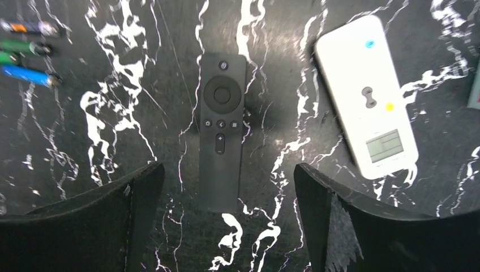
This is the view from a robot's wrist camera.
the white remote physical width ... 5.1 cm.
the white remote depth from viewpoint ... 18.7 cm.
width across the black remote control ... 3.8 cm.
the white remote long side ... 13.0 cm.
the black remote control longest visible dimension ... 14.7 cm.
